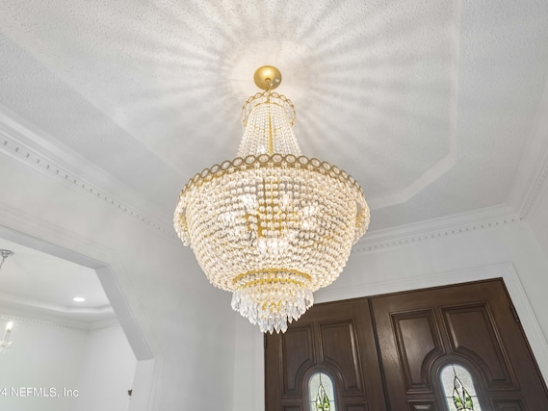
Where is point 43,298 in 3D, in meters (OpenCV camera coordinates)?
(-2.74, 1.11, 3.83)

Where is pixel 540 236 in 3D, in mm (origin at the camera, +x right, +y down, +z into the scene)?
(1621, 187, 1884)

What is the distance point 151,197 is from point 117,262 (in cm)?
45

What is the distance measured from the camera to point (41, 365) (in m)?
4.18

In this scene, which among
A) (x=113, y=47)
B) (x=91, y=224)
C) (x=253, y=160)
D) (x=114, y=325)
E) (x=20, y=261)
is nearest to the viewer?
(x=253, y=160)

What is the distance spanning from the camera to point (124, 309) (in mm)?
1706

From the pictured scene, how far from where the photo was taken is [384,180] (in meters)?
1.92

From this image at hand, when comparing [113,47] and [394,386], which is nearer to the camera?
[113,47]

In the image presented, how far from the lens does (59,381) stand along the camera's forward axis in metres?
4.30

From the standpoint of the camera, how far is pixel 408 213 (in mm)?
2165

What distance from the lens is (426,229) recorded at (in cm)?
226

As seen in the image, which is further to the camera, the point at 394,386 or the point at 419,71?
the point at 394,386

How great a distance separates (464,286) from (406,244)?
452 mm

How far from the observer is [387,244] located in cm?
237

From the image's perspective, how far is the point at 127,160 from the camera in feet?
5.55

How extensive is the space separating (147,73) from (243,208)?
2.55 feet

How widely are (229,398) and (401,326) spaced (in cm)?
129

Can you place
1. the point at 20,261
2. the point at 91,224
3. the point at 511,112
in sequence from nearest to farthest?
the point at 511,112, the point at 91,224, the point at 20,261

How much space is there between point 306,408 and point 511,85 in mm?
2113

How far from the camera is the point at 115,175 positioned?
1.78 m

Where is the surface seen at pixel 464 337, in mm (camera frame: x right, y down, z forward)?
(1152, 796, 1882)

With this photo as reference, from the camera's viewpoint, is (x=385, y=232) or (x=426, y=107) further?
(x=385, y=232)

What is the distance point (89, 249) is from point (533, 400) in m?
2.41
